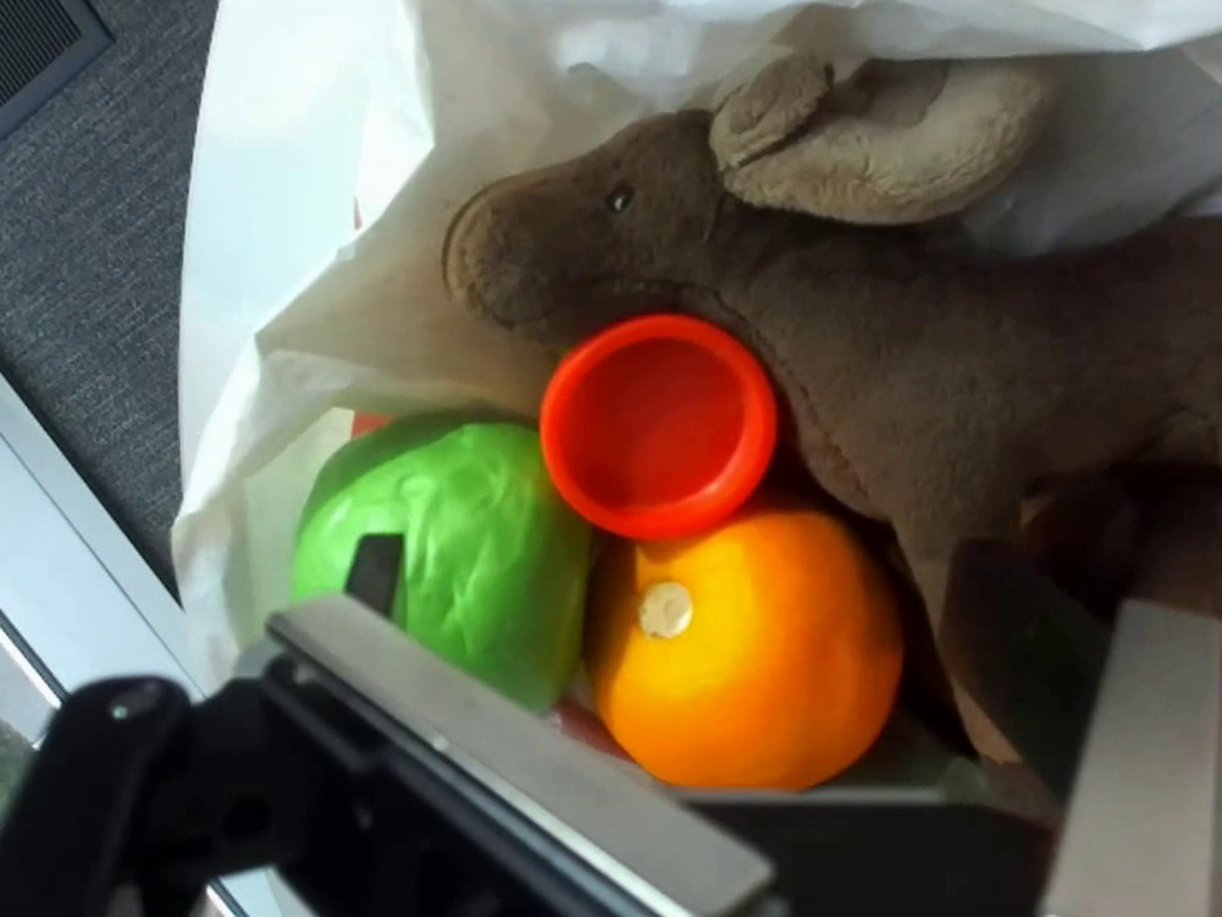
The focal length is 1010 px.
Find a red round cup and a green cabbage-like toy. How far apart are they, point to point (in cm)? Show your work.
Red round cup: pixel (662, 426), depth ~ 22.2 cm
Green cabbage-like toy: pixel (464, 526), depth ~ 22.2 cm
Difference across the image ~ 4.9 cm
Depth difference = 22.2 - 22.2 = 0.0 cm
Distance = sqrt(difference across the image**2 + depth difference**2) = sqrt(4.9**2 + 0.0**2) = 4.9 cm
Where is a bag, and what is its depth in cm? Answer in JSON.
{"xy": [554, 39], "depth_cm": 20.4}
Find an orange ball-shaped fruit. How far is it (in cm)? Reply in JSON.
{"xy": [753, 658], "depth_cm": 21.9}
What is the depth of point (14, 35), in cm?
103.1
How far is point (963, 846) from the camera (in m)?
0.09
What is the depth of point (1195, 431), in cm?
19.9
